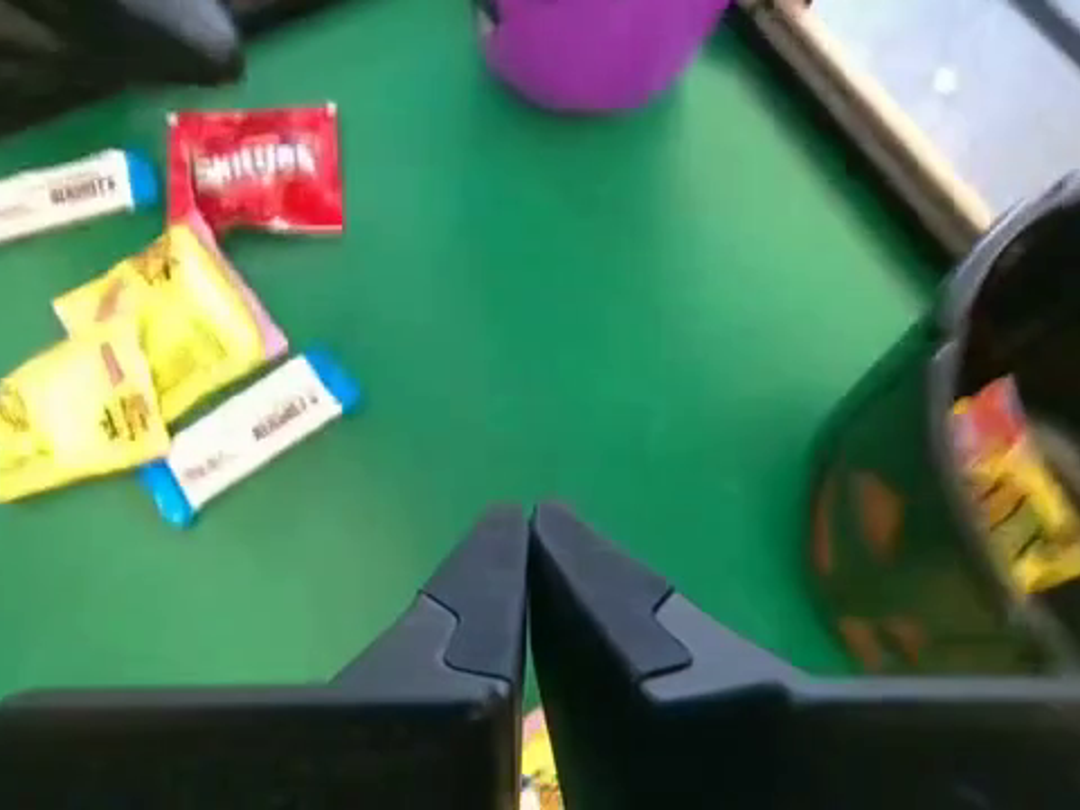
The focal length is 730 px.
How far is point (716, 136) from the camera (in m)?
0.36
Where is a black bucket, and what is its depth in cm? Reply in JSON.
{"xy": [1051, 316], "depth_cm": 26.0}
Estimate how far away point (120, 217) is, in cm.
35.3
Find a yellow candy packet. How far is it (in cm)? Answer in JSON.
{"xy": [73, 419], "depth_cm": 30.9}
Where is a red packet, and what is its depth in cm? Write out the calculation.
Position in the image: (253, 156)
Edge pixels: (169, 168), (338, 168)
Span in pixels = 338 - 169 = 169 px
Real span: about 8.2 cm
Distance from the camera = focal length * real span / span in pixels = 730 * 8.2 / 169 = 35.4 cm
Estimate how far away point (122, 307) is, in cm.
32.2
